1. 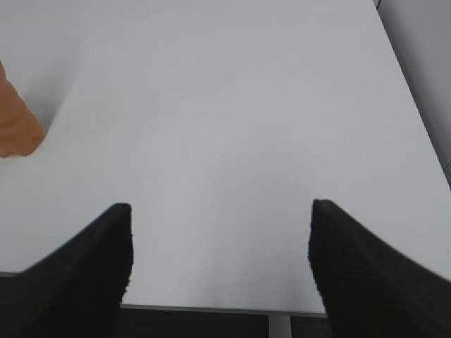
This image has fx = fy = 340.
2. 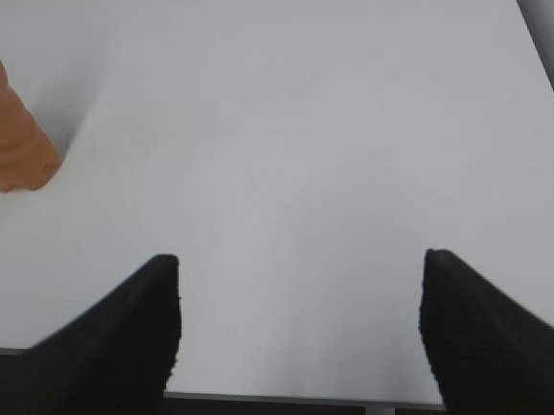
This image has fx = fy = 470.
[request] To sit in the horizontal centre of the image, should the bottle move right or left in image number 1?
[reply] right
